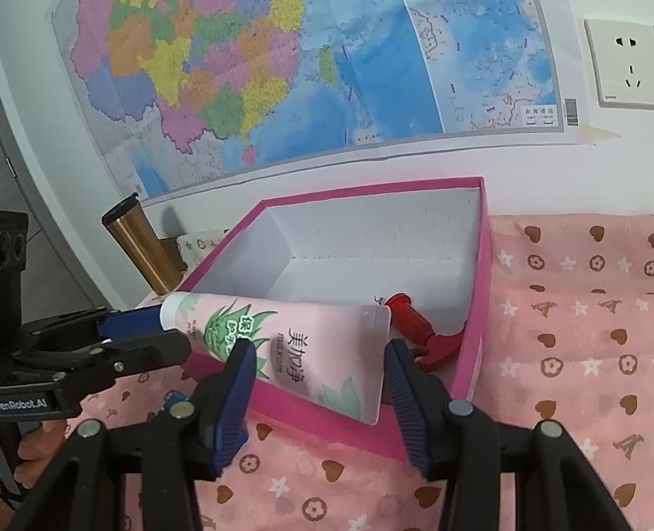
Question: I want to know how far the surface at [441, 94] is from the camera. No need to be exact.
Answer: Close to 11 in.

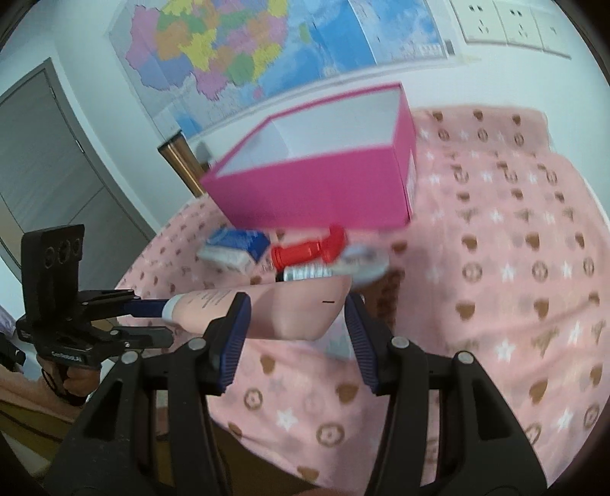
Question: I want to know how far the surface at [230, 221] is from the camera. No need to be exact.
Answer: Close to 15 in.

